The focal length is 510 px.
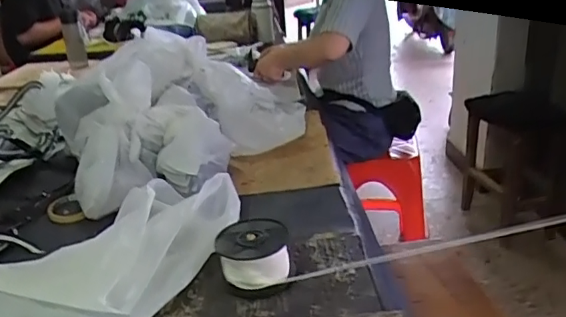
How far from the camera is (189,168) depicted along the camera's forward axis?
926 mm

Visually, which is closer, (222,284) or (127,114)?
(222,284)

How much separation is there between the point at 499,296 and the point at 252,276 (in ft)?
4.411

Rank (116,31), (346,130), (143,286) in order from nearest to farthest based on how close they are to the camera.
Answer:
(143,286)
(346,130)
(116,31)

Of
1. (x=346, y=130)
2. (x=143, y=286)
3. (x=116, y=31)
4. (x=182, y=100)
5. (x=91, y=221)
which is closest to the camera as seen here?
(x=143, y=286)

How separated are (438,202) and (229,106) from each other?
1.561m

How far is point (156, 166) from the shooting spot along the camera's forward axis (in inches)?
37.18

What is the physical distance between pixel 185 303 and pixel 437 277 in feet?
1.812

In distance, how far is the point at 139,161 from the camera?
0.932 meters

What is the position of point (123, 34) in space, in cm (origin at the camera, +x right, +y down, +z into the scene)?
(-67.5, -52.8, 217.5)

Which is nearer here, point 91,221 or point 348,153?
point 91,221

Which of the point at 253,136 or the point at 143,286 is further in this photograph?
the point at 253,136

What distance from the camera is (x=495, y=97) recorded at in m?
1.995

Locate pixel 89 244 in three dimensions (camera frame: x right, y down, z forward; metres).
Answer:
(-0.248, 0.110, 0.655)

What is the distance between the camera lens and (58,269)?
653 mm

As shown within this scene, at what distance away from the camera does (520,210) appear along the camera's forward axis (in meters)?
1.884

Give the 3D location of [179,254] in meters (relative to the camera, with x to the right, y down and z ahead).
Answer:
(-0.141, 0.130, 0.696)

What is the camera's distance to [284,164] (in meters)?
1.013

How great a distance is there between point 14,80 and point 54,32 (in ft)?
1.864

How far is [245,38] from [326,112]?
0.710 m

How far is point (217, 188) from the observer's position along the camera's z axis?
28.60 inches

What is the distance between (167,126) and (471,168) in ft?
5.433

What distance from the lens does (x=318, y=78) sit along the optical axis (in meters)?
1.572
